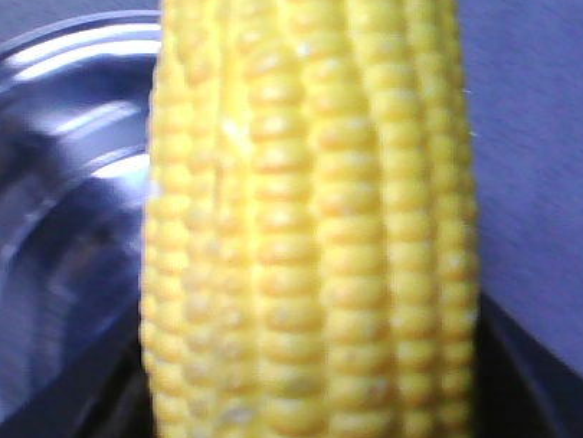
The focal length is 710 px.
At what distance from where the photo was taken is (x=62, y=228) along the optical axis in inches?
16.06

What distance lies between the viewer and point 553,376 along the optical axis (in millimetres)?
86

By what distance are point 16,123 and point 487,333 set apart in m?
0.327

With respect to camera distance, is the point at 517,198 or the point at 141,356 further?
the point at 517,198

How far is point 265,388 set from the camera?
8.1 centimetres

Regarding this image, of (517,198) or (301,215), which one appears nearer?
(301,215)

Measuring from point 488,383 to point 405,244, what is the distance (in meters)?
0.019

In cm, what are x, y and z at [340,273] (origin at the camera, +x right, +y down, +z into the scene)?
(0.6, 0.6, 8.4)

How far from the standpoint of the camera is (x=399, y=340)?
8.7 centimetres

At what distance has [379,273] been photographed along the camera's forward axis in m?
0.086

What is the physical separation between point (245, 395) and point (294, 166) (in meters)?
0.026

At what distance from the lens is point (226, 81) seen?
0.281 feet

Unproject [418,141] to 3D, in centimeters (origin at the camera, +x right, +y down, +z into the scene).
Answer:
(1.6, -1.0, 8.9)

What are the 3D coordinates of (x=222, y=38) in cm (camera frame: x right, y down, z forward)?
(-0.9, -2.2, 8.7)

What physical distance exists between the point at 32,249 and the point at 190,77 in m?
0.342

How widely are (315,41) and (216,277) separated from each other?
0.101 feet

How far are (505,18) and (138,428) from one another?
474mm

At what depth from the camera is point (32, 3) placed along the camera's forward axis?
57.9 centimetres

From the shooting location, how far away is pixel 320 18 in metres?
0.085

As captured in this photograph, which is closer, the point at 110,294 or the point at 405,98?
the point at 405,98

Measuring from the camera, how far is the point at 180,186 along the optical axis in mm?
89
